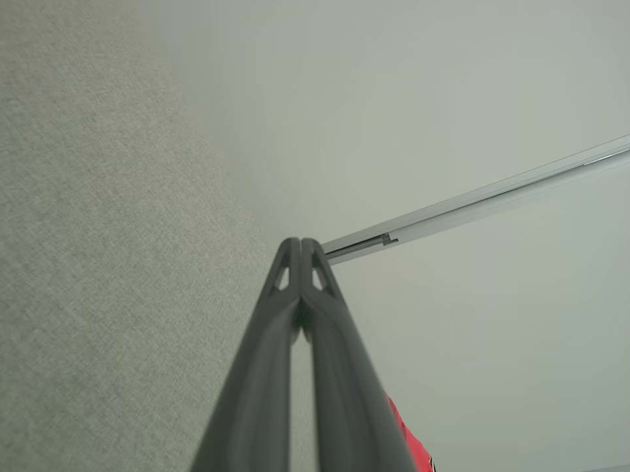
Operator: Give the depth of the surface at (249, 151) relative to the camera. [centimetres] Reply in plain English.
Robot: Around 70.6 cm.
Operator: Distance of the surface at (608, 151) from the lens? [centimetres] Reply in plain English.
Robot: It's roughly 59.8 cm from the lens.
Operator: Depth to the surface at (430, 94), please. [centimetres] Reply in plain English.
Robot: The camera is 62.0 cm from the surface at (430, 94).
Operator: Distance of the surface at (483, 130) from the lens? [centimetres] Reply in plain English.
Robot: Looks like 63.9 cm.
